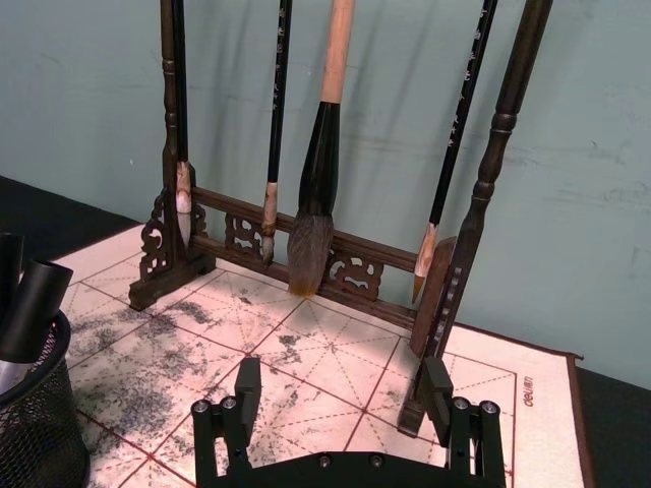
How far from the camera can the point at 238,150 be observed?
17.66 inches

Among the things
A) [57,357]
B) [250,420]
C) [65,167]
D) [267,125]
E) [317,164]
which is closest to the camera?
[250,420]

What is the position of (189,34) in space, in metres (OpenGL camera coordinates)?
(-0.147, 0.227, -0.425)

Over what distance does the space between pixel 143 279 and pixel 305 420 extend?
0.633ft

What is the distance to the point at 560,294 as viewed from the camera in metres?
0.354

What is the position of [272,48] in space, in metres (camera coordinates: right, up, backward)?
(-0.054, 0.196, -0.395)

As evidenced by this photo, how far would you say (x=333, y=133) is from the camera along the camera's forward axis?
0.256m

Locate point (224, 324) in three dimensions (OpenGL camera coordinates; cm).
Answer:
(-9.0, -7.0, -35.2)

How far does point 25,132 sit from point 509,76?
2.057 feet

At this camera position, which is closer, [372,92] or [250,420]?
[250,420]

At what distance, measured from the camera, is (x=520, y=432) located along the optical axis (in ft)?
0.915

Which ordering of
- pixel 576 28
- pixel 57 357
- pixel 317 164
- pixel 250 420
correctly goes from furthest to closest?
1. pixel 576 28
2. pixel 317 164
3. pixel 57 357
4. pixel 250 420

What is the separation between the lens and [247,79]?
1.368 ft

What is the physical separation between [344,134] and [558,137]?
18.4 centimetres

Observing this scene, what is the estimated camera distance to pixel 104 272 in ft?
1.322

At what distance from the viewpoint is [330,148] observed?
0.259 meters

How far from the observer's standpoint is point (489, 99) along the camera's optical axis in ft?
1.078

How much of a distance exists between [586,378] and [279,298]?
28.1 centimetres

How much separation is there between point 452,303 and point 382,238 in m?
0.152

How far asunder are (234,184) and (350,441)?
311mm

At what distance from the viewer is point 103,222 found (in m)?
0.499

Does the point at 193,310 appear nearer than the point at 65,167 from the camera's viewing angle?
Yes

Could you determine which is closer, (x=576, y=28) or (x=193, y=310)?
(x=576, y=28)
